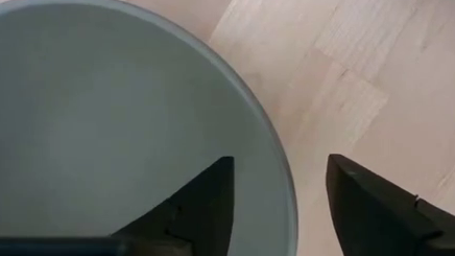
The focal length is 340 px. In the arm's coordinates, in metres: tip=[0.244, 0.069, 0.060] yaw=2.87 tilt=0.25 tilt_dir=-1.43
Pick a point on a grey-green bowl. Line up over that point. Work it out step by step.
Grey-green bowl: pixel (67, 131)
Going straight down, the gripper lands at: (280, 133)
Gap right in the image ≈ -0.103 m
Gap up in the image ≈ 0.005 m
Image right, in the arm's axes = (cos(yaw), sin(yaw)) = (cos(2.87), sin(2.87)) = (-0.963, 0.268)
Image up, in the arm's axes = (-sin(yaw), cos(yaw)) = (-0.268, -0.963)
Move = gap right * image right + gap up * image up = -0.103 * (-0.963, 0.268) + 0.005 * (-0.268, -0.963) = (0.098, -0.032) m
Goal = tip + move = (0.244, 0.069) + (0.098, -0.032) = (0.342, 0.037) m
Distance to move = sqrt(0.098^2 + (-0.032)^2) = 0.103 m
Lined up to begin with (within 0.02 m)? 0.103 >= 0.02, so no
